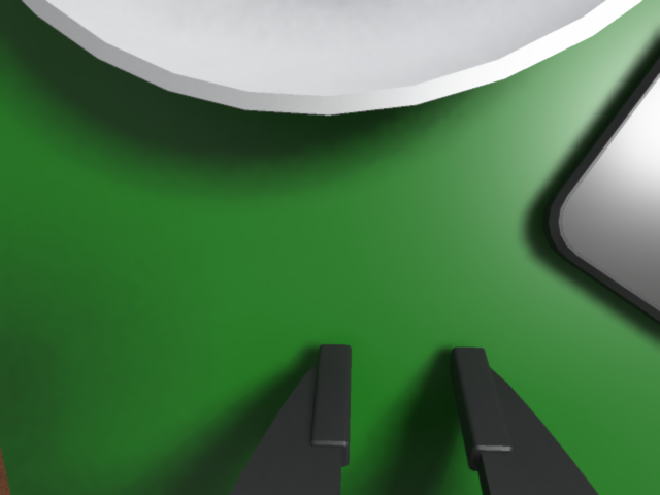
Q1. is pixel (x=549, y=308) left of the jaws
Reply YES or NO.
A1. NO

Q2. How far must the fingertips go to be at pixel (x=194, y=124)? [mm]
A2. Close to 74 millimetres.

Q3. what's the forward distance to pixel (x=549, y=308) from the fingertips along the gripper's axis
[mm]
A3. Roughly 6 millimetres.

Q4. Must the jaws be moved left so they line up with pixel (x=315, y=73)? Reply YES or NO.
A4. YES

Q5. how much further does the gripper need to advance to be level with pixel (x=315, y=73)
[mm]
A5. Pixel (x=315, y=73) is 11 millimetres ahead.

